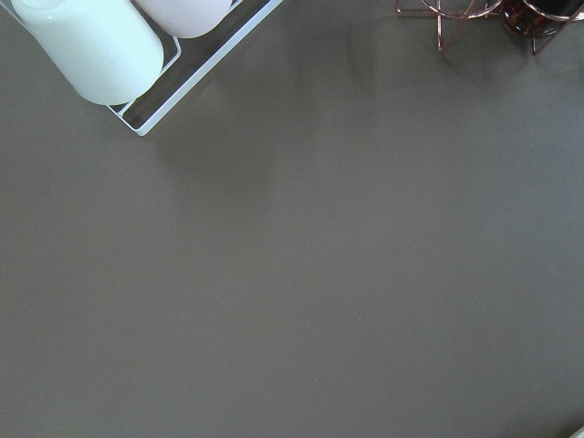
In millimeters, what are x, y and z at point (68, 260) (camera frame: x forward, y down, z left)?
(383, 35, 202)

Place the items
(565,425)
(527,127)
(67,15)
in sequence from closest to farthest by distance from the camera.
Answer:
(67,15)
(565,425)
(527,127)

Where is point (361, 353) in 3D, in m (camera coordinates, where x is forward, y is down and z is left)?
(0.367, 0.114, -0.060)

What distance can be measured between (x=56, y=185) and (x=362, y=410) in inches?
13.43

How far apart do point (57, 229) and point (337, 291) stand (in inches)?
10.24

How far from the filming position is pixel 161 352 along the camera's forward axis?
37.0cm

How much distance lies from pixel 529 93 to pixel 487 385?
0.881ft

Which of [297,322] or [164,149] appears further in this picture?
[164,149]

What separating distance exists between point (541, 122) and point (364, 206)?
0.184 metres

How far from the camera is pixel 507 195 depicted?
38.4 cm

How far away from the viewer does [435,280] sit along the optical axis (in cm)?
37.4

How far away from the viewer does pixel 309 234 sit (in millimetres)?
383

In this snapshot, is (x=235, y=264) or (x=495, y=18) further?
(x=495, y=18)

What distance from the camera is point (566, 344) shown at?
0.364 meters

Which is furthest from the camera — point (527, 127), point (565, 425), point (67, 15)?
point (527, 127)

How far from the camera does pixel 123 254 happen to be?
38.3cm

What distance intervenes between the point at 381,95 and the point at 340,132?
0.054 meters

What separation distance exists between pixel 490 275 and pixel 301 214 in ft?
0.574

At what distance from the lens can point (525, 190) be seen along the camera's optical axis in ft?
1.261

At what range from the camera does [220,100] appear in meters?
0.403

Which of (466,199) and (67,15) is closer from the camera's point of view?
(67,15)

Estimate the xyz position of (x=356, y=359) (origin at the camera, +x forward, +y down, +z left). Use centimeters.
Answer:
(36.6, 11.9, -5.5)

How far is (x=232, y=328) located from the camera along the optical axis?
14.65 inches
